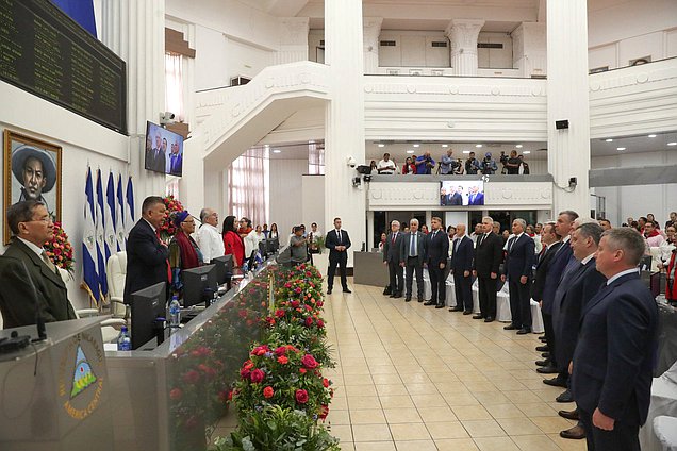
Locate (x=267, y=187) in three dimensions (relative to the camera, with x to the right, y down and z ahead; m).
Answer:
(-2.92, -1.56, 21.67)

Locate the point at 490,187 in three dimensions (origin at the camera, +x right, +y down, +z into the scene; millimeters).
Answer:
(4484, -1117, 15516)

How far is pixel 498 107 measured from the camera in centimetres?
1585

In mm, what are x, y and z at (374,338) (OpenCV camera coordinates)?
(486, 1545, 7152)

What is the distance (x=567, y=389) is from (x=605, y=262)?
8.69 feet

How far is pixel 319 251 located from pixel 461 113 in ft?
19.5

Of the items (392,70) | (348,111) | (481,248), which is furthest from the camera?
(392,70)

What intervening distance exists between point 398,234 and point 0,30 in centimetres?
805

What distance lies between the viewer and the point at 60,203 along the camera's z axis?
545 centimetres

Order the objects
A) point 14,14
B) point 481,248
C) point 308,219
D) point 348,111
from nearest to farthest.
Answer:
1. point 14,14
2. point 481,248
3. point 348,111
4. point 308,219

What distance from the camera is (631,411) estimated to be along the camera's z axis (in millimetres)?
2400

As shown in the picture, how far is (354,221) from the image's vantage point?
14766 millimetres

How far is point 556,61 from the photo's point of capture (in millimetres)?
15406

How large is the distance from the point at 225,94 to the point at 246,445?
15.4 metres

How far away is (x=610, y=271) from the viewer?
8.32ft

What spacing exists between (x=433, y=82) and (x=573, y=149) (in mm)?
4500

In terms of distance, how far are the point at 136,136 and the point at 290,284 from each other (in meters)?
3.03

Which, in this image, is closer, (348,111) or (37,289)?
(37,289)

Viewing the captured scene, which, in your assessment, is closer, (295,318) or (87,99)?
(295,318)

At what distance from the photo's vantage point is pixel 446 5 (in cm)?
2097

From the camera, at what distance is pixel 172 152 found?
783 centimetres

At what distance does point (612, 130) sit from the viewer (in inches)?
598

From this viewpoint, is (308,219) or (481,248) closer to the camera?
(481,248)
